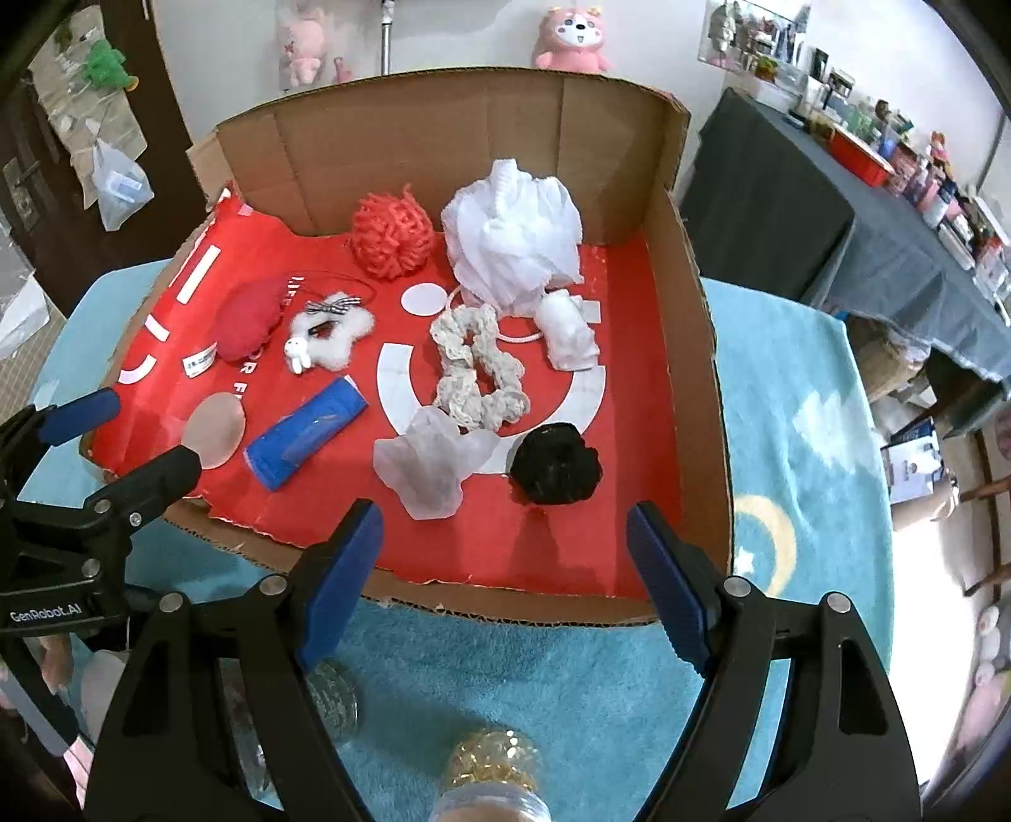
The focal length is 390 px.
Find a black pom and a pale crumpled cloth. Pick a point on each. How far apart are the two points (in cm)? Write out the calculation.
Black pom: pixel (556, 465), depth ≈ 16.8 cm
Pale crumpled cloth: pixel (433, 462), depth ≈ 18.2 cm
Difference across the image ≈ 5.6 cm
Depth difference = 18.2 − 16.8 = 1.4 cm
Total distance = √(difference across the image² + depth difference²) = √(5.6² + 1.4²) = 5.8 cm
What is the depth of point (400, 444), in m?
0.187
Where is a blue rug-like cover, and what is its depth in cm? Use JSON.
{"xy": [797, 443], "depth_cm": 20.8}
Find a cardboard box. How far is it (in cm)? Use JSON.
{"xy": [689, 380], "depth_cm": 16.8}
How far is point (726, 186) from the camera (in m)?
0.750
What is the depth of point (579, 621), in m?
0.127
